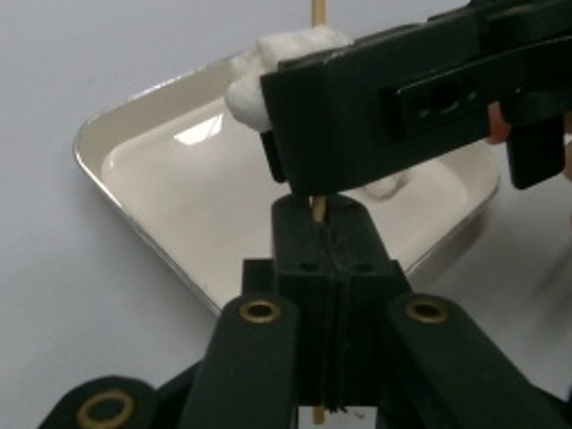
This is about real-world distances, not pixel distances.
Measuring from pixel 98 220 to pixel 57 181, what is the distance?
0.032 meters

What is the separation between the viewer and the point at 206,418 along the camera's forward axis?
5.2 cm

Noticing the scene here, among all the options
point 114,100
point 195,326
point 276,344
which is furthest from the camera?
point 114,100

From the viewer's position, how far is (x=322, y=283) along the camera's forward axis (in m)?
0.080

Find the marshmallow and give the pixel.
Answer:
[283, 53]

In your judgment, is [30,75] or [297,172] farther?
[30,75]

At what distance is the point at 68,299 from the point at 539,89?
164 millimetres

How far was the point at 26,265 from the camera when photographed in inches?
7.37

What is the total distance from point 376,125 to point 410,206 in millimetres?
147

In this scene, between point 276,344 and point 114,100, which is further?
point 114,100

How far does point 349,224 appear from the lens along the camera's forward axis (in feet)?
0.313

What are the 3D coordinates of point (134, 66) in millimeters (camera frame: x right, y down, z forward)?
(-90, -87, 285)

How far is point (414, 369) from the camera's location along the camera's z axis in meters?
0.062

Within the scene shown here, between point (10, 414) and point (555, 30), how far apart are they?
17.5 centimetres

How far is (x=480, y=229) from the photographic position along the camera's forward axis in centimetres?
22.3

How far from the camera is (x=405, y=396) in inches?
2.69

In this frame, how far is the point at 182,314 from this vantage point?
0.180 meters

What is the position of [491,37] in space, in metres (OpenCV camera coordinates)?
(0.036, -0.031, 0.086)
